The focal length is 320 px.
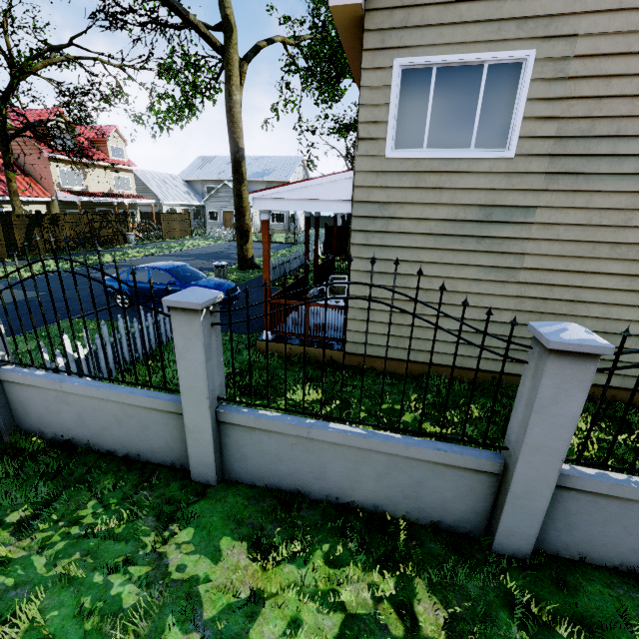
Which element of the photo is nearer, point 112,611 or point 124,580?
point 112,611

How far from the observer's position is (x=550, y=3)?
174 inches

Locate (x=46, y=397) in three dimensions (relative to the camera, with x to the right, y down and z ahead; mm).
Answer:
(-3656, 1049, 4277)

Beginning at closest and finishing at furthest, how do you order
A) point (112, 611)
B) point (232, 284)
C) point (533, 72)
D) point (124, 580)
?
point (112, 611)
point (124, 580)
point (533, 72)
point (232, 284)

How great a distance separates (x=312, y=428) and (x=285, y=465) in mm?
667

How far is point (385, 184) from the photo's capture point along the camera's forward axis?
5594mm

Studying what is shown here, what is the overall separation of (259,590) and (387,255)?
16.7 ft

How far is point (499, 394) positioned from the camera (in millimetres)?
6020

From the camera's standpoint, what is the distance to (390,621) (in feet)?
8.68

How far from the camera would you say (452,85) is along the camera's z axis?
499 cm

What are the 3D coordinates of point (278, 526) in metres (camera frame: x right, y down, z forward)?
(-0.44, 2.20, 3.39)

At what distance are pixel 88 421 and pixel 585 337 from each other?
5526mm

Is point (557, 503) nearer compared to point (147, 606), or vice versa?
point (147, 606)

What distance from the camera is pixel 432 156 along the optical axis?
5297mm

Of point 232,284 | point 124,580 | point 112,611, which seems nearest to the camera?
point 112,611

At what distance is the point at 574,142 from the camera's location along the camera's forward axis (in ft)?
15.8

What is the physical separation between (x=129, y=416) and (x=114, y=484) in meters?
0.80

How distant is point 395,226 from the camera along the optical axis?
18.9 feet

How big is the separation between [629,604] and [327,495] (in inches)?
111

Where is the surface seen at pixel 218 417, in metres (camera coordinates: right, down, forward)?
(-1.16, 1.12, 3.65)

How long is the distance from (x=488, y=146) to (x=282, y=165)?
40547 millimetres

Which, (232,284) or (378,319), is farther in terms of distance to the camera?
(232,284)

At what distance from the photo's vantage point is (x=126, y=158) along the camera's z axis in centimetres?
2958
